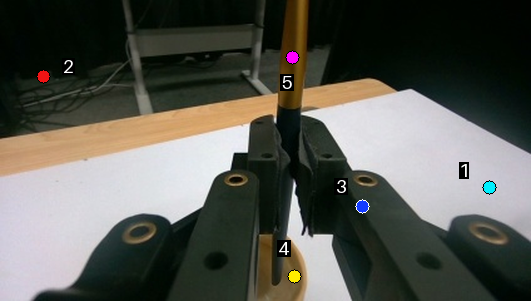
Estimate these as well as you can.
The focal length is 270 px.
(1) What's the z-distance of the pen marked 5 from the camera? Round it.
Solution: 0.1 m.
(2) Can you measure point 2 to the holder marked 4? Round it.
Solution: 2.0 m.
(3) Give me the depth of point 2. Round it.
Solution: 1.6 m.
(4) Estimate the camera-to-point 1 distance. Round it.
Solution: 0.4 m.
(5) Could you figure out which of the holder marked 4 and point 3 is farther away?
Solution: The holder marked 4.
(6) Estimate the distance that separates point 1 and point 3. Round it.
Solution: 0.4 m.
